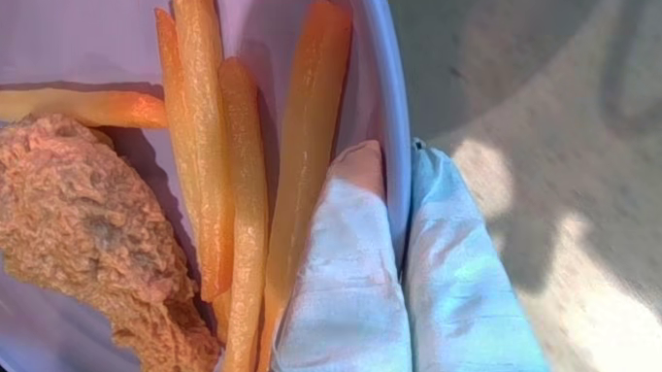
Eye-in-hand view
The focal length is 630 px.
Q: Work out how far the spot at pixel [202, 46] is from the camera's viewpoint. Give it in centimetres. Answer in a sentence.
A: The depth is 15.7 cm.
Q: What's the depth to the spot at pixel [87, 253] in centimetres? Answer in a sentence.
A: It's about 17.8 cm away.
Q: If you measured straight from the spot at pixel [442, 80] to the spot at pixel [345, 103] with a ruler, what would you get in centimetres? Answer in a sentence.
A: I'd say 7.1 cm.
